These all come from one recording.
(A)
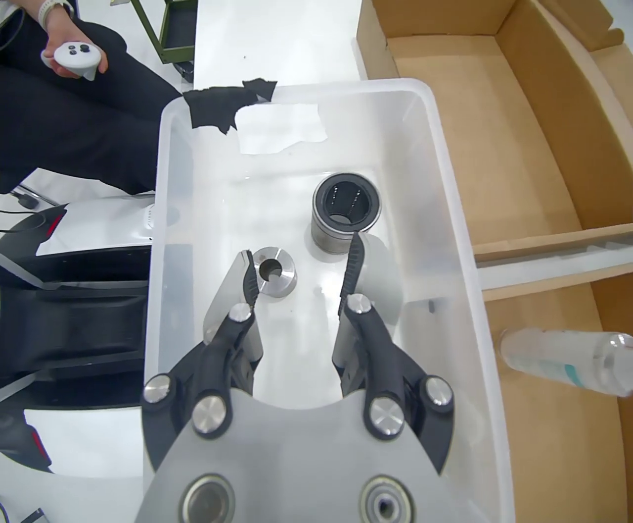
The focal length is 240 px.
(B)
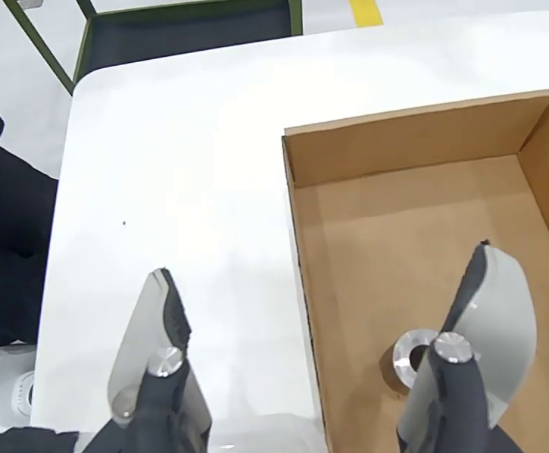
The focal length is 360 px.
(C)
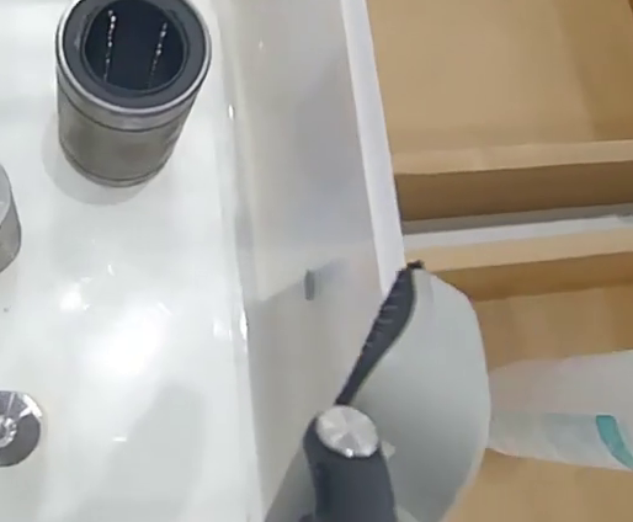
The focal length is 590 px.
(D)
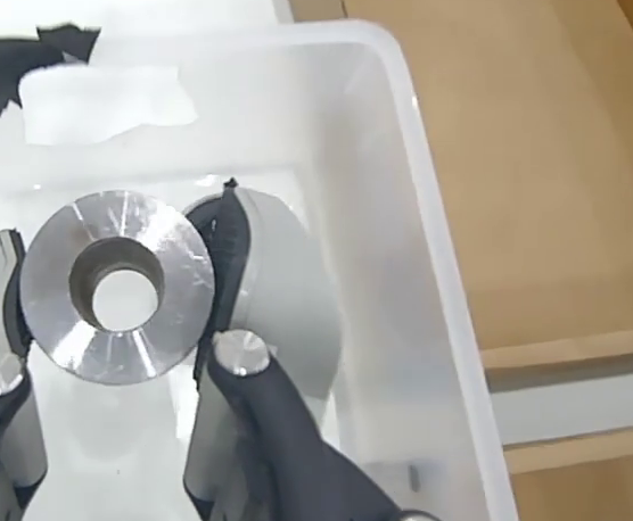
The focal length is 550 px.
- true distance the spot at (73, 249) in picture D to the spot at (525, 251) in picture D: 0.256 metres
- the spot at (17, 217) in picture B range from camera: 0.534 metres
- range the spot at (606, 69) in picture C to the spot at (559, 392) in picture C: 0.189 metres
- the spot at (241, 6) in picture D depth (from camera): 0.328 metres
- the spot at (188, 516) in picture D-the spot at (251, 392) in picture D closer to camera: the spot at (251, 392) in picture D
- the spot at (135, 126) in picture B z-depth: 0.387 metres
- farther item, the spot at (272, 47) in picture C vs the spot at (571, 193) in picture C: the spot at (571, 193) in picture C
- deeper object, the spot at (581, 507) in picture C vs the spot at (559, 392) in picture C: the spot at (581, 507) in picture C
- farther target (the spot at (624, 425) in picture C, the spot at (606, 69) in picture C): the spot at (606, 69) in picture C
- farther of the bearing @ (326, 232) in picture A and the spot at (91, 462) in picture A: the spot at (91, 462) in picture A
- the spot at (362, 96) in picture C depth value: 0.182 metres
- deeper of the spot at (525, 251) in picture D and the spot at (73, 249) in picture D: the spot at (525, 251) in picture D
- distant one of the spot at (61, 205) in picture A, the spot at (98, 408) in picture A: the spot at (61, 205) in picture A
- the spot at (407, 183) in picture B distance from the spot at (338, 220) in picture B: 0.068 metres
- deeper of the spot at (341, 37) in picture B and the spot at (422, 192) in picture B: the spot at (341, 37) in picture B
